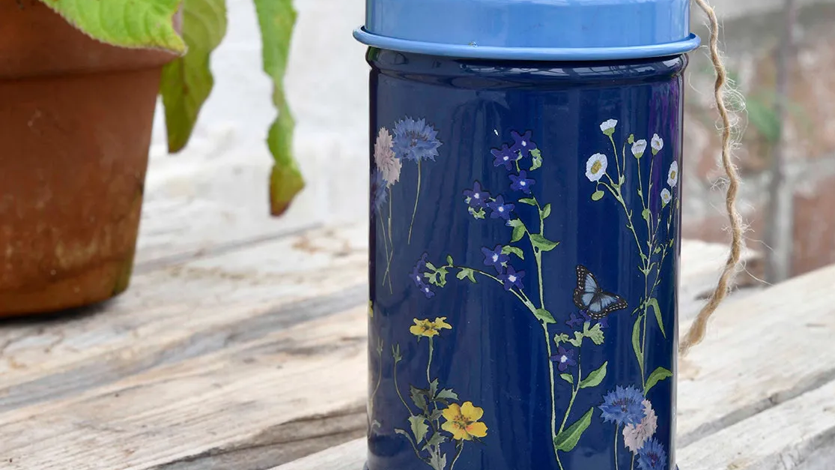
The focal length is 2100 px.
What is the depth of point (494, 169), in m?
0.450
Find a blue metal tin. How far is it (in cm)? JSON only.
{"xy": [523, 240], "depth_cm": 45.1}
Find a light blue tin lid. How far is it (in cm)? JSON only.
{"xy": [526, 11], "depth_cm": 44.0}
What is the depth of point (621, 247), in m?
0.457
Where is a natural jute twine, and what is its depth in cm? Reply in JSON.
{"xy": [720, 102], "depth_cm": 46.8}
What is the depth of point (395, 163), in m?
0.466
